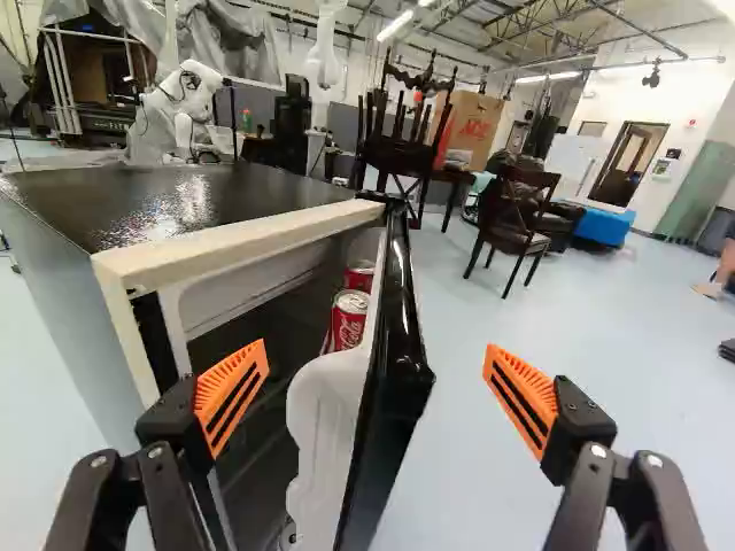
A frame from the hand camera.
Estimate depth: the fridge @ 173,203. Report lengths in cm.
35 cm

Please estimate how far the spot at pixel 113,146 lies from the spot at pixel 625,152. Report lengths in cm.
993 cm

Compute the depth difference, the spot at pixel 113,146 minus the spot at pixel 458,116. Report lengths in cm.
182 cm

